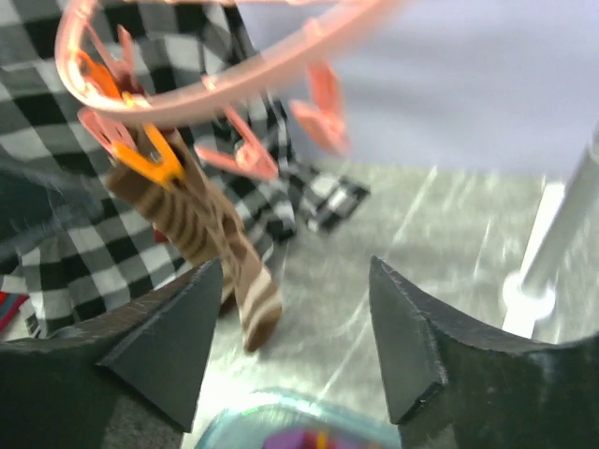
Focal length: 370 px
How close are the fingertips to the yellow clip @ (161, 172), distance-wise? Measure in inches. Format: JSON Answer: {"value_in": 6.2}
